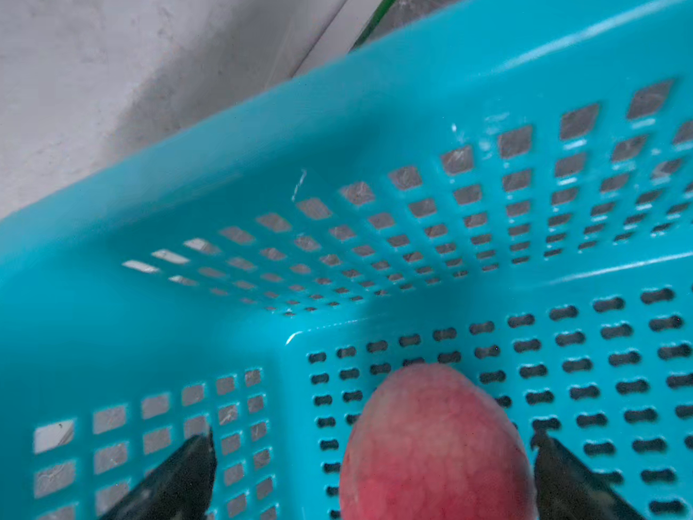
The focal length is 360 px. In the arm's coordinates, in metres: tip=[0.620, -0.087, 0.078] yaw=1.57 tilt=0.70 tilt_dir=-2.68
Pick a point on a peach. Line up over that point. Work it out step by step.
Peach: pixel (437, 488)
Spot straight below the gripper: (385, 447)
Error right in the picture ≈ 0.015 m
Error up in the picture ≈ -0.007 m
Picture right, in the arm's axes = (cos(yaw), sin(yaw)) = (cos(1.57), sin(1.57)) = (0.001, 1.000)
Picture up, in the arm's axes = (-sin(yaw), cos(yaw)) = (-1.000, 0.001)
Move = error right × picture right + error up × picture up = 0.015 × (0.001, 1.000) + (-0.007) × (-1.000, 0.001) = (0.007, 0.015) m
Goal = tip + move = (0.620, -0.087) + (0.007, 0.015) = (0.627, -0.072) m
Distance to move = √(0.007² + 0.015²) = 0.017 m
Lined up before moving (within 0.02 m)? 0.017 < 0.02, so yes
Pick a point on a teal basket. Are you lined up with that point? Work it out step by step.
Teal basket: pixel (583, 195)
Spot straight below the gripper: (385, 447)
Error right in the picture ≈ 0.052 m
Error up in the picture ≈ 0.062 m
Picture right, in the arm's axes = (cos(yaw), sin(yaw)) = (cos(1.57), sin(1.57)) = (0.001, 1.000)
Picture up, in the arm's axes = (-sin(yaw), cos(yaw)) = (-1.000, 0.001)
Move = error right × picture right + error up × picture up = 0.052 × (0.001, 1.000) + 0.062 × (-1.000, 0.001) = (-0.062, 0.052) m
Goal = tip + move = (0.620, -0.087) + (-0.062, 0.052) = (0.558, -0.035) m
Distance to move = √((-0.062)² + 0.052²) = 0.081 m
Lined up (within 0.02 m)? 0.081 ≥ 0.02, so no
